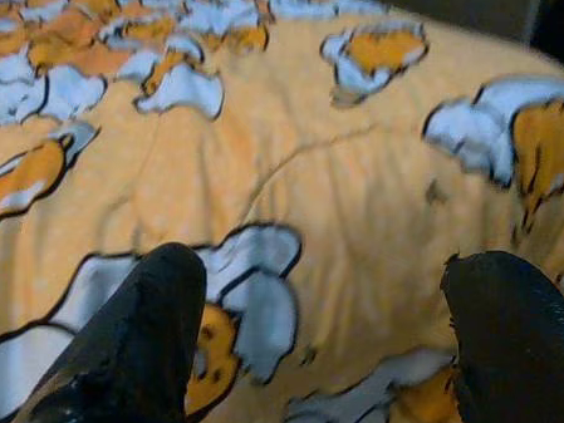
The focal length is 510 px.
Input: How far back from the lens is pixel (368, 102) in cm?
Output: The depth is 52.8 centimetres.
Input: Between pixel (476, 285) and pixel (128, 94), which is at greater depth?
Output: Farther: pixel (128, 94)
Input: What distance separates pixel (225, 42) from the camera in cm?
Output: The camera is 69.6 centimetres from pixel (225, 42).
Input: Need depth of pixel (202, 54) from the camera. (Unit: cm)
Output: Maybe 64.9 centimetres.
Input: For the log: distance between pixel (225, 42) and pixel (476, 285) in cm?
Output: ~66.4 centimetres
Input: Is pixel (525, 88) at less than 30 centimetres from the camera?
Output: no
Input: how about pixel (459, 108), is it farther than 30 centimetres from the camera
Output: yes
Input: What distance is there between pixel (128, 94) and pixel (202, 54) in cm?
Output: I get 12.0 centimetres.
